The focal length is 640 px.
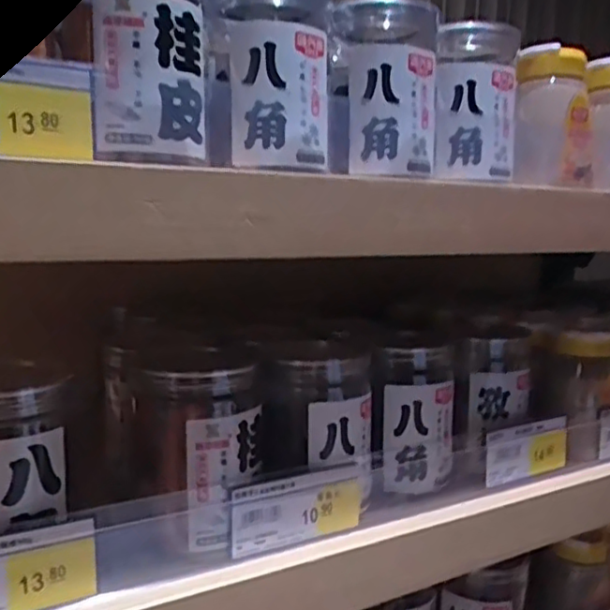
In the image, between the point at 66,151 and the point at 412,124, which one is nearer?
the point at 66,151

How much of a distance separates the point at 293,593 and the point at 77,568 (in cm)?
11.9

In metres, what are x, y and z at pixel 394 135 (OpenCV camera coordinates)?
(0.050, -0.095, 0.356)

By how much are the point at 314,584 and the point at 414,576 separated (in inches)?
2.52

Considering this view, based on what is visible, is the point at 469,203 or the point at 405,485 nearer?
the point at 469,203

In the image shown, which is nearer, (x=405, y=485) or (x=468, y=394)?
(x=405, y=485)

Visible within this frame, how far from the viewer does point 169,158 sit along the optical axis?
0.985 ft

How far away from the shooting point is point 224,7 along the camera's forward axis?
331 mm

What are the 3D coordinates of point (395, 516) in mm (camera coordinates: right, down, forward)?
(56, 131, 390)

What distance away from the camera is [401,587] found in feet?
1.219

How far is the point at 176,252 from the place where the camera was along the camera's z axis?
10.94 inches

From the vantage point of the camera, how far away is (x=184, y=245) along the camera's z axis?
0.914ft

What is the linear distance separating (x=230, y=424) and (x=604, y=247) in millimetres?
275

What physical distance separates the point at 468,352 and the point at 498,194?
135 millimetres

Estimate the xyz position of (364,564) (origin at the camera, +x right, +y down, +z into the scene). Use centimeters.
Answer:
(3.4, 14.8, 35.9)

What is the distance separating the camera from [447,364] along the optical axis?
42.6 cm

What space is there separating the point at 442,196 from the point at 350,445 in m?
0.150

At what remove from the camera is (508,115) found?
0.398m

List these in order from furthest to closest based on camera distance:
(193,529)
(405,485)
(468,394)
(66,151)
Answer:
(468,394) > (405,485) > (193,529) > (66,151)

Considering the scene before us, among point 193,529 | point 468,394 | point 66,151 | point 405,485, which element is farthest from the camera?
point 468,394

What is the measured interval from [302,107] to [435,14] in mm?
106

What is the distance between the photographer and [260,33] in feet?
1.045

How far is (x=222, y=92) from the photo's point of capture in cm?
32.6
